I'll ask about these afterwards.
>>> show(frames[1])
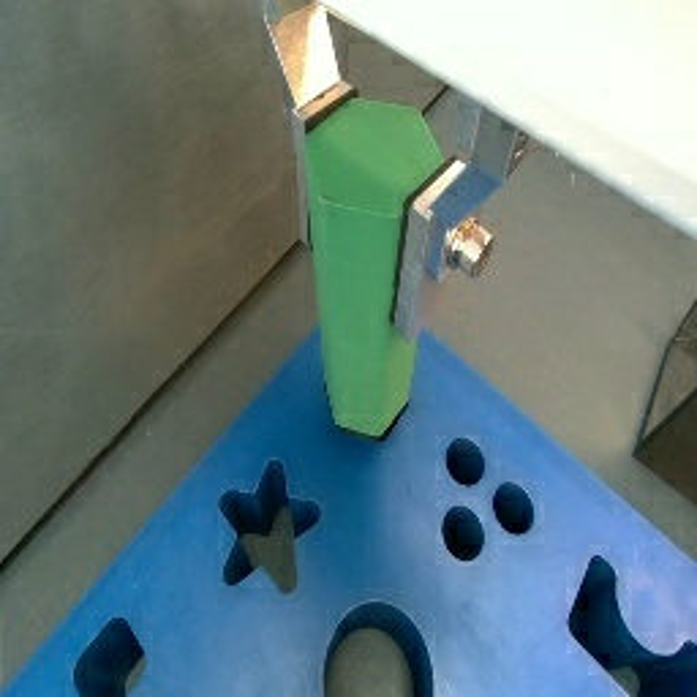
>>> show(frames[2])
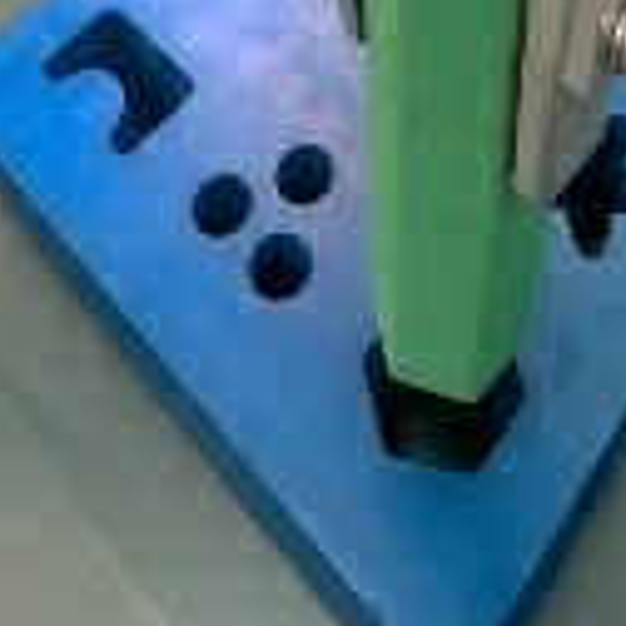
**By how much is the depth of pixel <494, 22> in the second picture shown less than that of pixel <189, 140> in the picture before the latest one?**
15.9 cm

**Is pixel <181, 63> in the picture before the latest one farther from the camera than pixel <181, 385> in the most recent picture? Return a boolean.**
true

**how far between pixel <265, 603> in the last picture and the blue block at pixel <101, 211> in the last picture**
10.4 cm

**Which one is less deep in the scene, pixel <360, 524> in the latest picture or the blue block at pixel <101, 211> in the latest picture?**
pixel <360, 524> in the latest picture

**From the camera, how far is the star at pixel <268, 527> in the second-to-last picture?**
23.1 cm

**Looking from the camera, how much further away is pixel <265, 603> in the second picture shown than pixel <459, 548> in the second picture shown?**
5.1 cm

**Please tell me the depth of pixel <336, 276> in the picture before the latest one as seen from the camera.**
13.3 cm

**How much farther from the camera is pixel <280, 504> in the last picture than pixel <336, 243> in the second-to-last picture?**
8.1 cm

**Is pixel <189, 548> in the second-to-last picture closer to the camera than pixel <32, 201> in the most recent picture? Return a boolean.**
true

